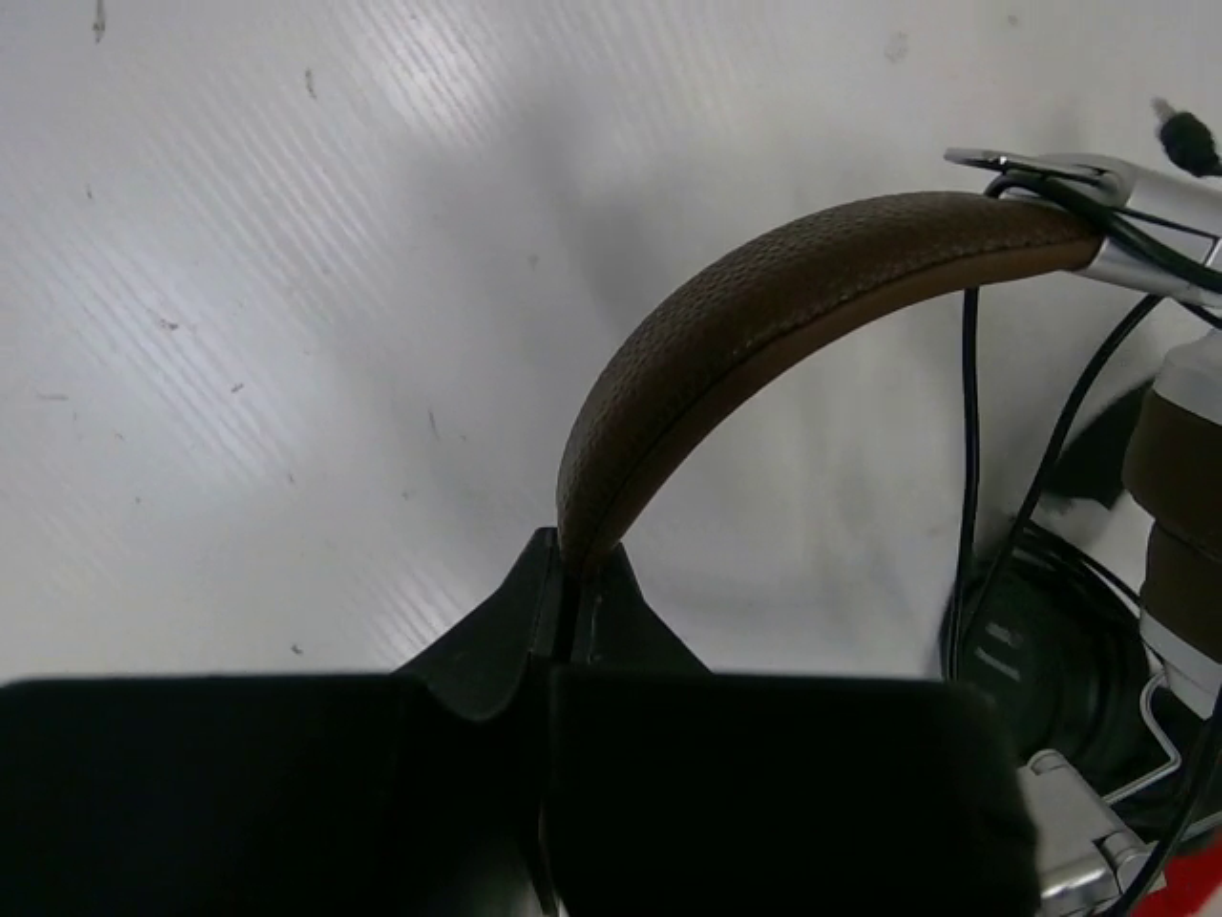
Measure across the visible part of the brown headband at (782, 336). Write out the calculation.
Actual size: about 7.6 cm
Edges: (560, 474), (1002, 200)
Apparent size = sqrt((1002 - 560)^2 + (474 - 200)^2) = 520 px
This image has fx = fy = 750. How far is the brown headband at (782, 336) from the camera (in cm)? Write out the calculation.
Depth = focal length * actual size / apparent size = 750 * 7.6 / 520 = 11.0 cm
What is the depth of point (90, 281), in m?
0.200
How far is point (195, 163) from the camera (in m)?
0.193
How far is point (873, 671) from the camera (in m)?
0.290
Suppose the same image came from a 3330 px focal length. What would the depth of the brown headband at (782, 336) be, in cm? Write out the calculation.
Depth = focal length * actual size / apparent size = 3330 * 7.6 / 520 = 48.7 cm
